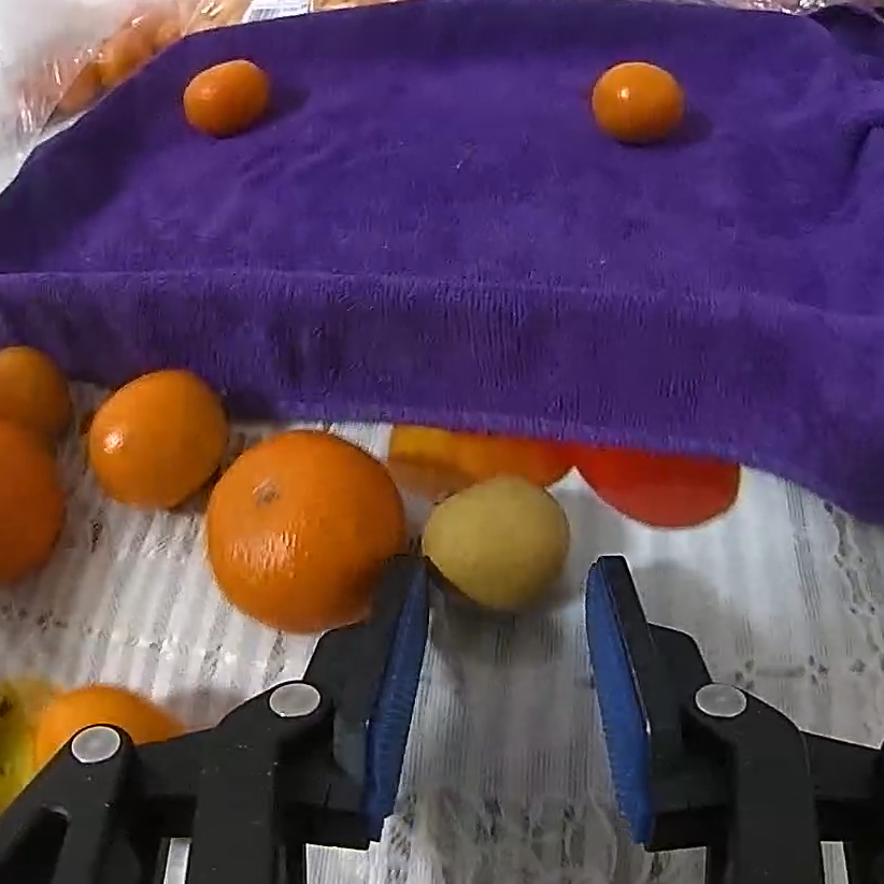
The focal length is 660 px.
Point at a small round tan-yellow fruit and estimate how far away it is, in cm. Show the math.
Pixel: (496, 540)
Edges: (456, 495), (548, 588)
Span in the image = √((548 - 456)² + (588 - 495)²) = 131 px
True span ≈ 2.4 cm
Depth = focal length · true span / span in the image = 660 · 2.4 / 131 = 12.1 cm
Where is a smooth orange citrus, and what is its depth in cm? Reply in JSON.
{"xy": [305, 516], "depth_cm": 11.4}
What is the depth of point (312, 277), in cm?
14.3
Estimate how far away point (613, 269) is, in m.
0.183
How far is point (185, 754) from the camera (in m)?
0.067
